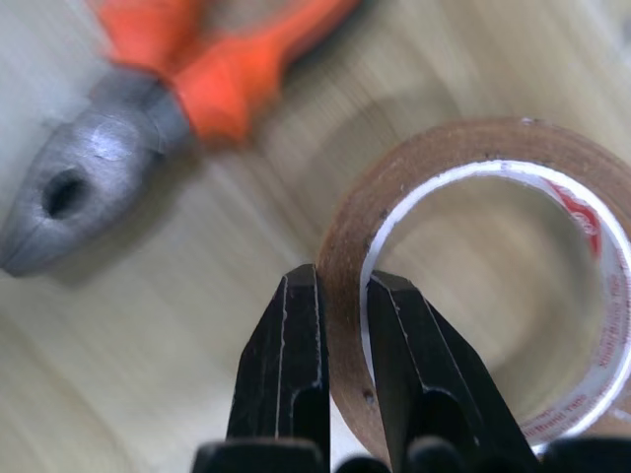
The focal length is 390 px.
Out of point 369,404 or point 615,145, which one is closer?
point 369,404

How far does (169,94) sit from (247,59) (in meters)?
0.02

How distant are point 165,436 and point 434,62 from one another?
143 mm

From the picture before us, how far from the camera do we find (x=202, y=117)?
0.322ft

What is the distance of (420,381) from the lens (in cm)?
6.3

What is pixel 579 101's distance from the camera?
131 millimetres

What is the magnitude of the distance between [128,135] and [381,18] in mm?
80

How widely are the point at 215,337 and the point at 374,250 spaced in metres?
0.06

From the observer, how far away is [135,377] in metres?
0.12

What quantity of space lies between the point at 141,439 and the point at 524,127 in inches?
5.65

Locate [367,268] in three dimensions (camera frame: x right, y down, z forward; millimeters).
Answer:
(14, 8, 97)

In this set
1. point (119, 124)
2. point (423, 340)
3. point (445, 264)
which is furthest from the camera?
point (445, 264)

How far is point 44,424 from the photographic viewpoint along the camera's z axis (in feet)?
0.39

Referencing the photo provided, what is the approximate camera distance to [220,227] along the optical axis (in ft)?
0.39

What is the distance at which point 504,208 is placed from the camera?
12.4cm

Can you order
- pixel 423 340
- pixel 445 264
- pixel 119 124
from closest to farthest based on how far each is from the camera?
1. pixel 423 340
2. pixel 119 124
3. pixel 445 264

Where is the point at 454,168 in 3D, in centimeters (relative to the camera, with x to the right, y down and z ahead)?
(3.7, -1.8, 10.1)

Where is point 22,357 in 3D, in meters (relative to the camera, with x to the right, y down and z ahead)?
(-0.084, 0.035, 0.113)

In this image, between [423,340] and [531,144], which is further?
[531,144]

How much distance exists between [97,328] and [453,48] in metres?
0.14

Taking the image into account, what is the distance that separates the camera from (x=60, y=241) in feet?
0.32

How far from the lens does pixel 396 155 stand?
0.10 metres

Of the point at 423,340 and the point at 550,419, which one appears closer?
the point at 423,340
